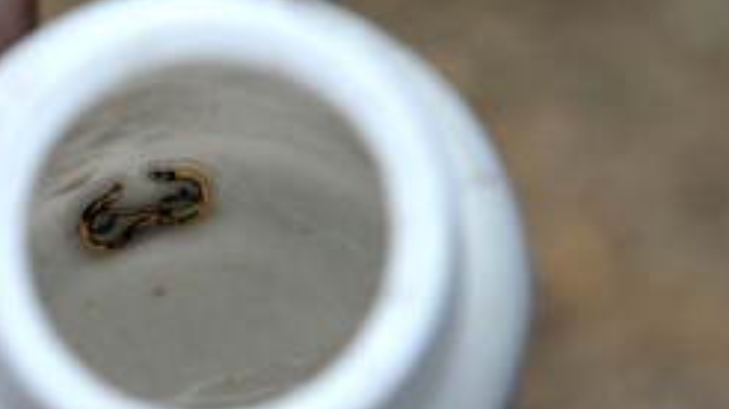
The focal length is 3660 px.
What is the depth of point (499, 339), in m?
0.245
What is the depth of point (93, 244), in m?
0.273
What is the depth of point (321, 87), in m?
0.245
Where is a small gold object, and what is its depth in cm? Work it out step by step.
Location: (143, 217)
Endpoints: (81, 235), (211, 182)
Size in the image = √((211 - 81)² + (235 - 182)²) = 140 px
Physical size ≈ 1.0 cm
Distance = focal length · physical size / size in the image = 3660 · 1.0 / 140 = 26.1 cm
